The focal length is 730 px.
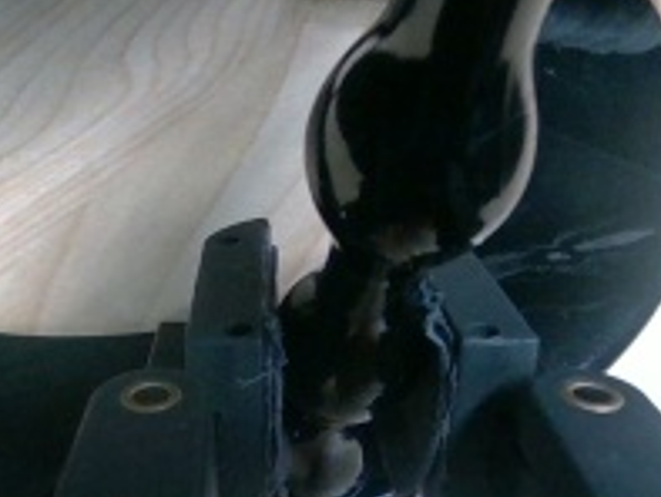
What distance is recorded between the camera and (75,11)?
0.18 metres

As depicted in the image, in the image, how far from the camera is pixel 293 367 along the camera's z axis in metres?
0.10

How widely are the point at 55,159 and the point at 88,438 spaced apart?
10.1cm

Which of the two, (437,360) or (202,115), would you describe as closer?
(437,360)

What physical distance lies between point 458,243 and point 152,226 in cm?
8.3

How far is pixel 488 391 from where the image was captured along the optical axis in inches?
3.15

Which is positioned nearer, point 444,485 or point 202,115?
point 444,485

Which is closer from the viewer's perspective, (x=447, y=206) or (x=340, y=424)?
(x=447, y=206)

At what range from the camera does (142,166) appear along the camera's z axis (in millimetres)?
156

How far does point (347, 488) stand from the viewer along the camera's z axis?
10.0 cm

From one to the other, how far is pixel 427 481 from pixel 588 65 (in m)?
0.14

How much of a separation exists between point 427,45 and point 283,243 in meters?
0.08

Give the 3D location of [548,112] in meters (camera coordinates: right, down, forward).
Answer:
(0.051, -0.032, 0.179)

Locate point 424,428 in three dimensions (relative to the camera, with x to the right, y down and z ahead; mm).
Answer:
(11, 21, 85)

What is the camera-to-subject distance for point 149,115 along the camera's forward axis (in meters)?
0.17

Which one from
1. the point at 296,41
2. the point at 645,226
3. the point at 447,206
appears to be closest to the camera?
the point at 447,206

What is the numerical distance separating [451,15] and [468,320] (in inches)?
1.30

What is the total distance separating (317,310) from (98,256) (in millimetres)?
65

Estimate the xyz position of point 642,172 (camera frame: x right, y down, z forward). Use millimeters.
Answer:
(71, -17, 172)

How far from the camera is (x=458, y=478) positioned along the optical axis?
0.08m

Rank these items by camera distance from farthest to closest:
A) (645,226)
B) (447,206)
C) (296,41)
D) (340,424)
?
(296,41), (645,226), (340,424), (447,206)

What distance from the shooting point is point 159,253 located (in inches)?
5.63

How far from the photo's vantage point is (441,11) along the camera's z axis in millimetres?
66
